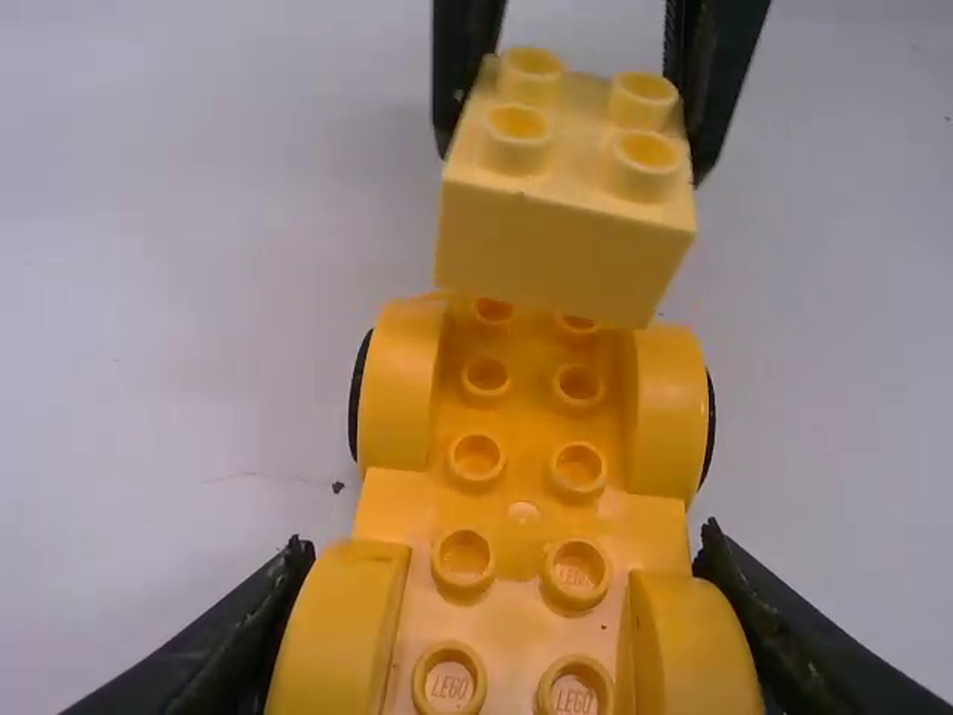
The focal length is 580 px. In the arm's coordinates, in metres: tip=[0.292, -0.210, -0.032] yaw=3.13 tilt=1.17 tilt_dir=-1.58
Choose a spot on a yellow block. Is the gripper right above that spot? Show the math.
Yellow block: at (565, 240)
Where the gripper would land: (492, 574)
Error right in the picture ≈ 0.011 m
Error up in the picture ≈ 0.025 m
Picture right, in the arm's axes = (cos(yaw), sin(yaw)) = (cos(3.13), sin(3.13)) = (-1.000, 0.012)
Picture up, in the arm's axes = (-sin(yaw), cos(yaw)) = (-0.012, -1.000)
Move = error right × picture right + error up × picture up = 0.011 × (-1.000, 0.012) + 0.025 × (-0.012, -1.000) = (-0.011, -0.025) m
Target = tip + move = (0.292, -0.210) + (-0.011, -0.025) = (0.281, -0.235) m
Distance to move = √((-0.011)² + (-0.025)²) = 0.027 m
Lined up (within 0.02 m)? 0.027 ≥ 0.02, so no
